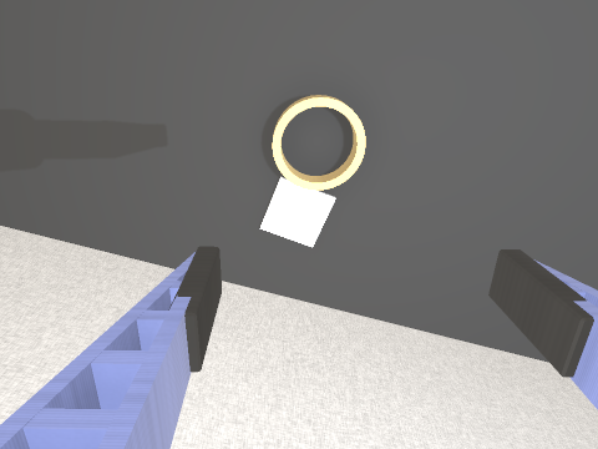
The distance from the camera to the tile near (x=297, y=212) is 43.6 centimetres.
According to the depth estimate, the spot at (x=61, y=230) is 44.0 centimetres from the camera.
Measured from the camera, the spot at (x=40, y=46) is 36.1 centimetres away.
